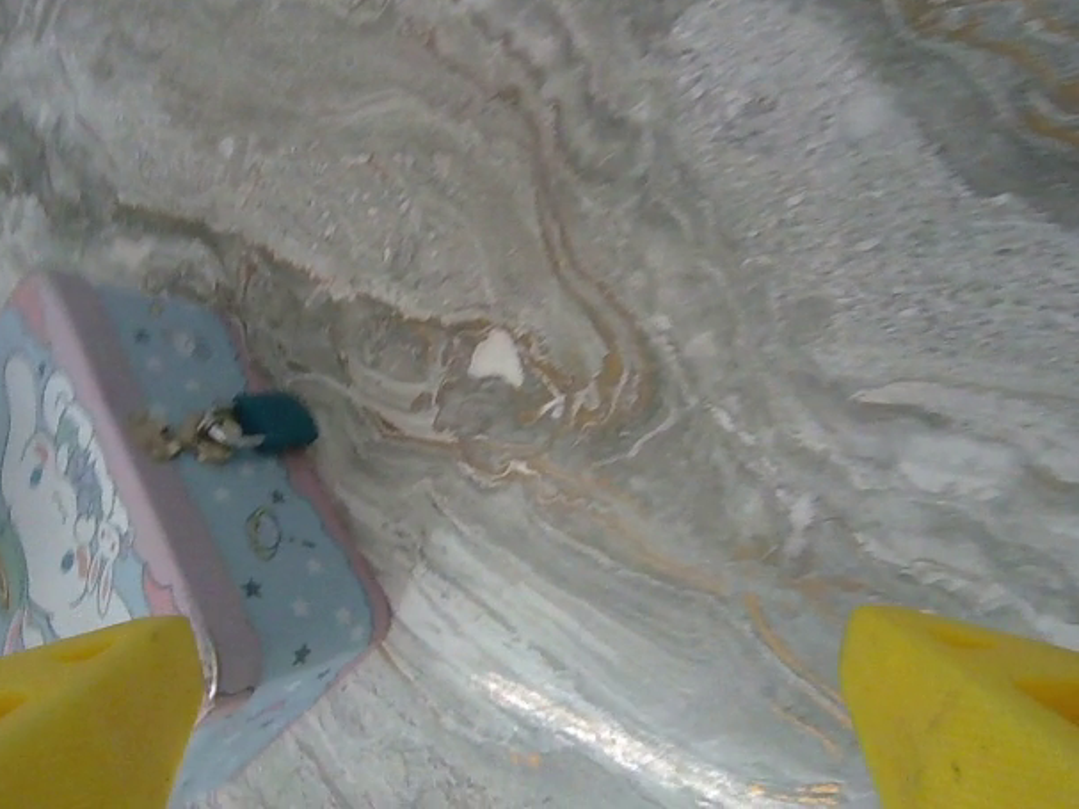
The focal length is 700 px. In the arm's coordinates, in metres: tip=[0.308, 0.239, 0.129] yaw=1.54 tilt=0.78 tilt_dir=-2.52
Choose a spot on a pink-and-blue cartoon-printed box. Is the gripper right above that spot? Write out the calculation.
Pink-and-blue cartoon-printed box: pixel (73, 534)
Where the gripper would land: (732, 562)
Gap right in the image ≈ -0.188 m
Gap up in the image ≈ 0.008 m
Image right, in the arm's axes = (cos(yaw), sin(yaw)) = (cos(1.54), sin(1.54)) = (0.031, 1.000)
Image up, in the arm's axes = (-sin(yaw), cos(yaw)) = (-1.000, 0.031)
Move = gap right · image right + gap up · image up = -0.188 · (0.031, 1.000) + 0.008 · (-1.000, 0.031) = (-0.014, -0.188) m
Target = tip + move = (0.308, 0.239) + (-0.014, -0.188) = (0.294, 0.051) m
Distance to move = √((-0.014)² + (-0.188)²) = 0.189 m
Lined up (within 0.02 m)? 0.189 ≥ 0.02, so no
